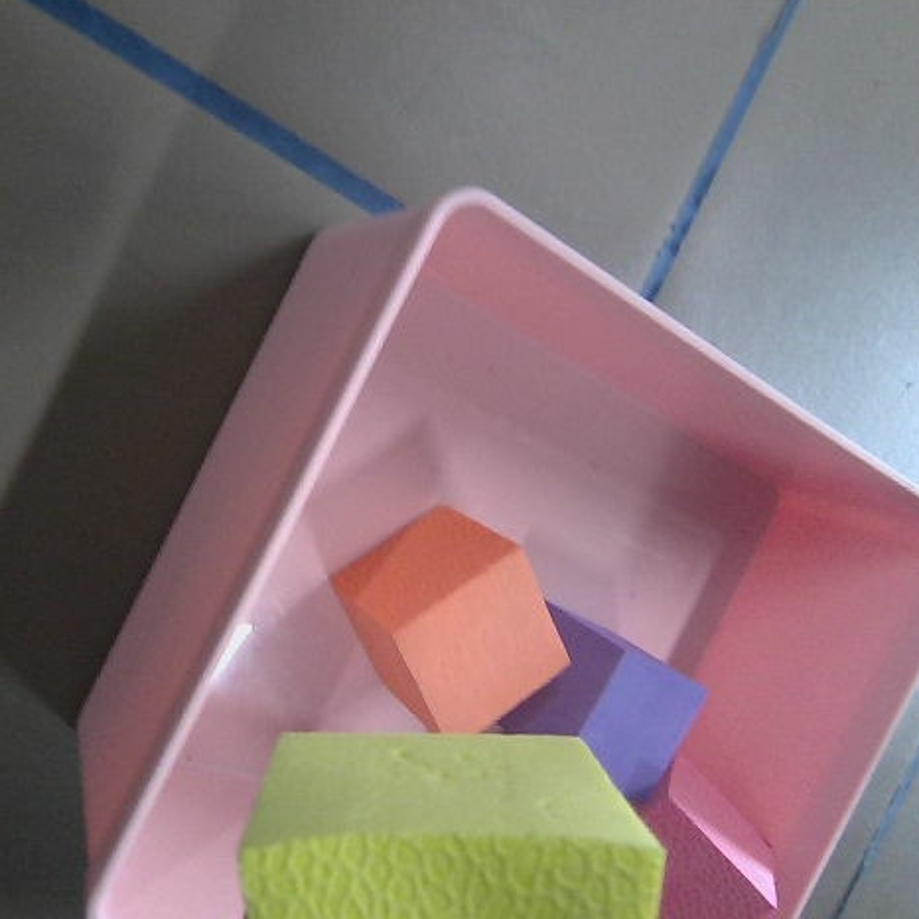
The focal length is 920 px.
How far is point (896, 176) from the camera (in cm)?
47.9
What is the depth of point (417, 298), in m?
0.369
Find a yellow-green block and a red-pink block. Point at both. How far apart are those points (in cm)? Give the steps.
Yellow-green block: at (371, 825), depth ≈ 12.2 cm
Red-pink block: at (718, 874), depth ≈ 38.7 cm
Difference in the image plane ≈ 19.4 cm
Depth difference = 38.7 − 12.2 = 26.5 cm
Total distance = √(difference in the image plane² + depth difference²) = √(19.4² + 26.5²) = 32.8 cm
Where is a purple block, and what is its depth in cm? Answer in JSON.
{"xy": [618, 697], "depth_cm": 38.8}
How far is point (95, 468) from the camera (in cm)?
32.8
